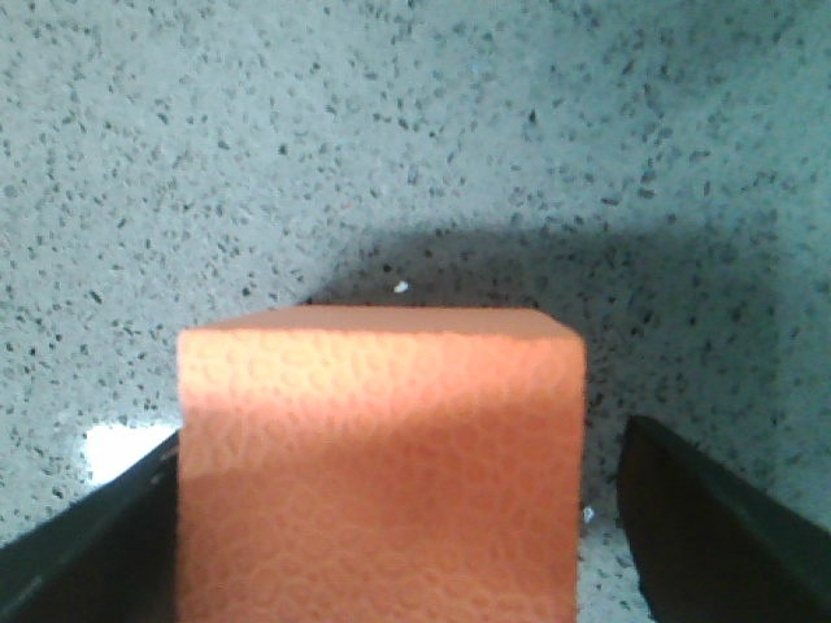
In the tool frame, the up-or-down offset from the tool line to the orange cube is 0.7 in up.
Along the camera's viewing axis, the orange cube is 3.5 in out.
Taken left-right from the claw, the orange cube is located 0.3 in left.
